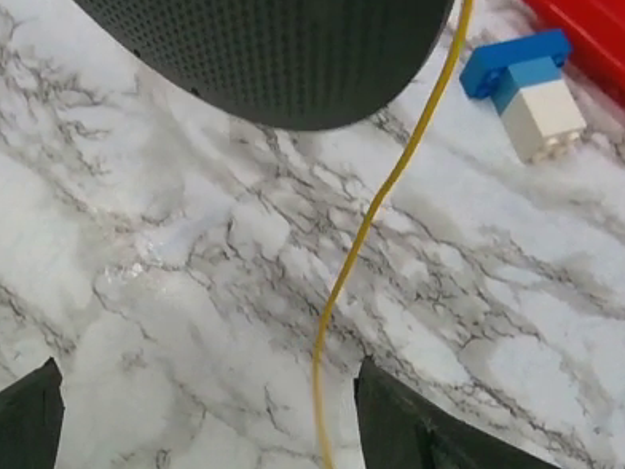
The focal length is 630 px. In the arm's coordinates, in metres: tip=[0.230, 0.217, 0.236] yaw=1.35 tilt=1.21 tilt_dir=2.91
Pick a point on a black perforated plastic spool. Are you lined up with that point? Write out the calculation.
Black perforated plastic spool: at (295, 21)
Where the gripper would land, going straight down: (218, 465)
Offset right in the picture ≈ 0.021 m
Offset up in the picture ≈ 0.083 m
Picture right, in the arm's axes = (cos(yaw), sin(yaw)) = (cos(1.35), sin(1.35)) = (0.219, 0.976)
Picture up, in the arm's axes = (-sin(yaw), cos(yaw)) = (-0.976, 0.219)
Move = offset right · picture right + offset up · picture up = 0.021 · (0.219, 0.976) + 0.083 · (-0.976, 0.219) = (-0.076, 0.039) m
Goal = tip + move = (0.230, 0.217) + (-0.076, 0.039) = (0.154, 0.256) m
Distance to move = √((-0.076)² + 0.039²) = 0.085 m
Lined up (within 0.02 m)? 0.085 ≥ 0.02, so no
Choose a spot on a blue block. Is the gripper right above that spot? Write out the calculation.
Blue block: at (490, 61)
Where the gripper would land, going straight down: (218, 465)
Offset right in the picture ≈ 0.182 m
Offset up in the picture ≈ 0.257 m
Picture right, in the arm's axes = (cos(yaw), sin(yaw)) = (cos(1.35), sin(1.35)) = (0.219, 0.976)
Picture up, in the arm's axes = (-sin(yaw), cos(yaw)) = (-0.976, 0.219)
Move = offset right · picture right + offset up · picture up = 0.182 · (0.219, 0.976) + 0.257 · (-0.976, 0.219) = (-0.211, 0.234) m
Goal = tip + move = (0.230, 0.217) + (-0.211, 0.234) = (0.019, 0.451) m
Distance to move = √((-0.211)² + 0.234²) = 0.315 m
Lined up (within 0.02 m)? 0.315 ≥ 0.02, so no
